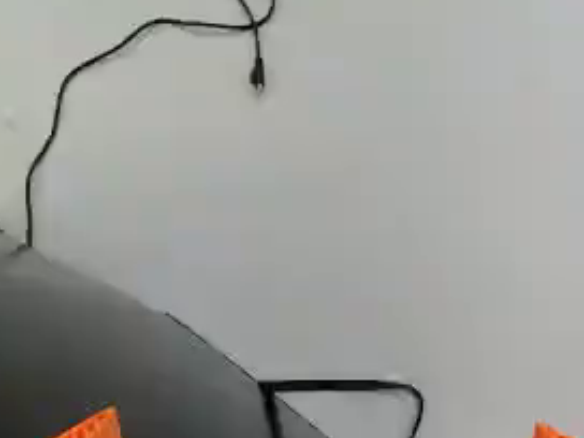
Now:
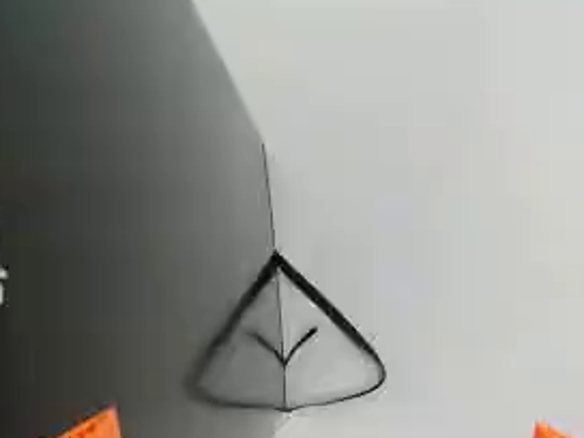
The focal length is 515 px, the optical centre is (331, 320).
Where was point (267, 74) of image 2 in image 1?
[168, 254]
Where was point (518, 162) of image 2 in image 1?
[422, 293]
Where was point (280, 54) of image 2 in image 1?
[178, 234]
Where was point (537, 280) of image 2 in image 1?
[465, 403]
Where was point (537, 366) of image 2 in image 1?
out of view
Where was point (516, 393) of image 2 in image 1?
out of view
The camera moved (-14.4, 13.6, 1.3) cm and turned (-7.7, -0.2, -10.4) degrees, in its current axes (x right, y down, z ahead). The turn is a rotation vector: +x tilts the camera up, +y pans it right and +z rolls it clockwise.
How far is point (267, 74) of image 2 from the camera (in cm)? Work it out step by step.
In image 1: (168, 254)
Lens distortion: small
With the camera's turn undone = (168, 254) rotated by (7.7, 0.2, 10.4) degrees = (186, 153)
Disparity in x = 186 - 267 = -81 px
Pixels from centre = 186 - 331 = -145 px
Depth = (focal length · move right - pixels from centre · move ahead) / disparity = (515 · (-14.4) - (-145) · 1.3) / (-81) = (-7416 - (-188.5)) / (-81) = -7227.5 / (-81) = 89.2 cm
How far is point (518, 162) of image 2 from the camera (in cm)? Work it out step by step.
In image 1: (422, 293)
Lens distortion: small
With the camera's turn undone = (422, 293) rotated by (7.7, 0.2, 10.4) degrees = (435, 240)
Disparity in x = 435 - 518 = -83 px
Pixels from centre = 435 - 331 = 104 px
Depth = (focal length · move right - pixels from centre · move ahead) / disparity = (515 · (-14.4) - 104 · 1.3) / (-83) = (-7416 - 135.2) / (-83) = -7551.2 / (-83) = 91.0 cm
